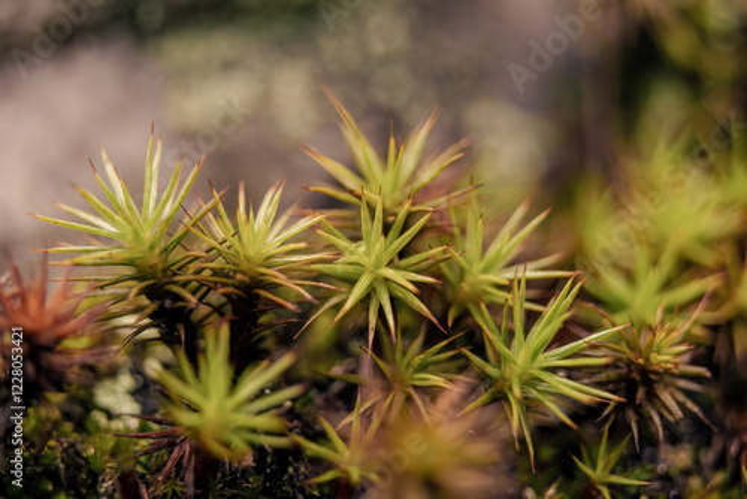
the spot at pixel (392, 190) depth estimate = 3 inches
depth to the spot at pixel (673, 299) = 3 inches
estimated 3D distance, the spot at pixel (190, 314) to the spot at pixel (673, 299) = 2 inches
